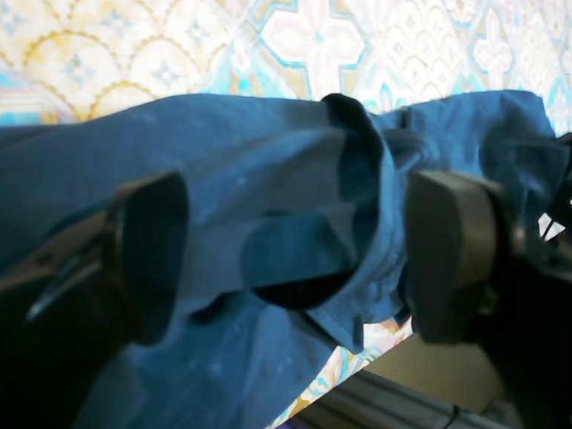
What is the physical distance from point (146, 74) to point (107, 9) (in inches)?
1.12

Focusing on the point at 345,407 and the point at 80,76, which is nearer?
the point at 80,76

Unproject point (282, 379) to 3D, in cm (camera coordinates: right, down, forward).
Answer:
(-0.1, 7.8, 19.1)

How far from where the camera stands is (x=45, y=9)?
0.533 feet

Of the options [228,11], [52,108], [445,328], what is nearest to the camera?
[445,328]

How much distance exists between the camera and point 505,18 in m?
0.407

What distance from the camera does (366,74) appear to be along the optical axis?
0.278 meters

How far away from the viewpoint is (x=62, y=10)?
166 mm

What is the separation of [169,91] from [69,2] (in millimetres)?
49

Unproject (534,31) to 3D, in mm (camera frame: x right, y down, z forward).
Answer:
(286, -210, 452)

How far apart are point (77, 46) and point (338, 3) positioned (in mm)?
164

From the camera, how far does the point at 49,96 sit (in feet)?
0.532

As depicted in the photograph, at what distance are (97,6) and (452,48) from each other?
28.6 cm

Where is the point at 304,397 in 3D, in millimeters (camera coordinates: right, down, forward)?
(10, 96, 209)

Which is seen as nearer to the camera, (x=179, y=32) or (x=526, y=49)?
(x=179, y=32)

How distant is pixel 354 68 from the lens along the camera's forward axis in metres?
0.271

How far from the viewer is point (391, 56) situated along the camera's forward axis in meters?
0.295

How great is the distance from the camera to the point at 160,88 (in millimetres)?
189

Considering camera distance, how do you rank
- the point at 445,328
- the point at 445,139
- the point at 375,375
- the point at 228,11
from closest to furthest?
the point at 445,328 < the point at 228,11 < the point at 445,139 < the point at 375,375

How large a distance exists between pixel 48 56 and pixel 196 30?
6.7cm

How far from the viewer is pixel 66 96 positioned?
0.166 meters

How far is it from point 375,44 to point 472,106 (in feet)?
0.395

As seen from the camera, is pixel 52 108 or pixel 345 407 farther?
pixel 345 407
